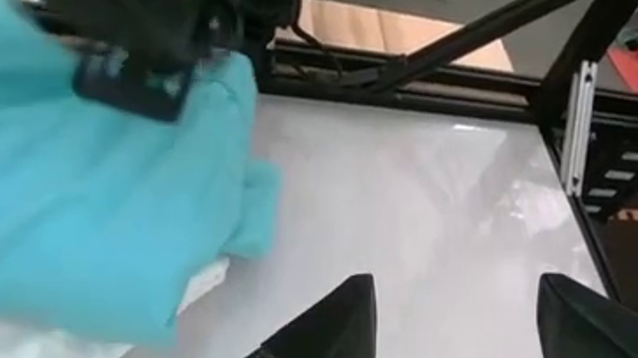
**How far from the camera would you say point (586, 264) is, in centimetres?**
56.7 cm

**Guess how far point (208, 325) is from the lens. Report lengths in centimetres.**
44.8 cm

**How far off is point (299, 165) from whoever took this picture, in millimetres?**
569 mm

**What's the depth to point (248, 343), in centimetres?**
44.5 cm

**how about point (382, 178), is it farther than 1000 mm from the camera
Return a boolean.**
false

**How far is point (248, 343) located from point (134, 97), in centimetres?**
21.3 cm

